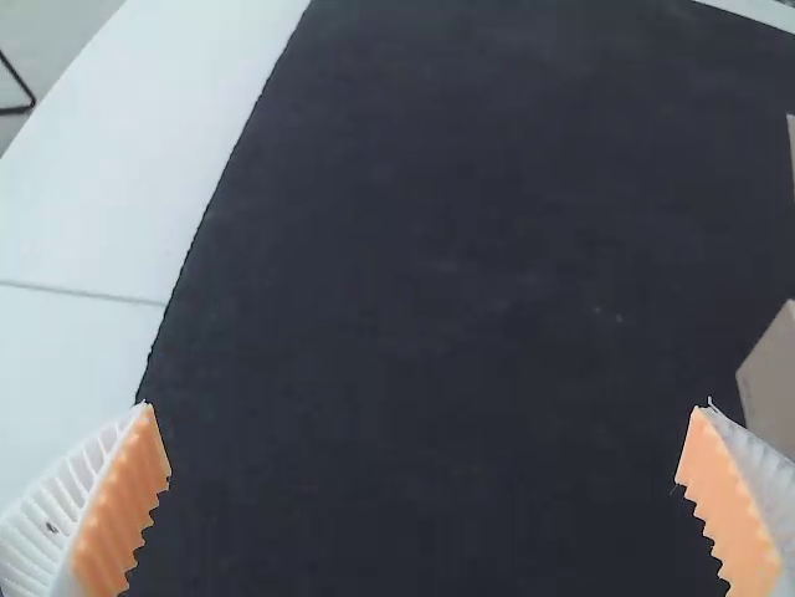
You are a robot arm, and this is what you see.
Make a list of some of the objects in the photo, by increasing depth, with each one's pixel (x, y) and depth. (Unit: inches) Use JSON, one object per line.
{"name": "cardboard box", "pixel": [765, 379], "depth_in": 15.6}
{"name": "black cloth", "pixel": [451, 307], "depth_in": 17.8}

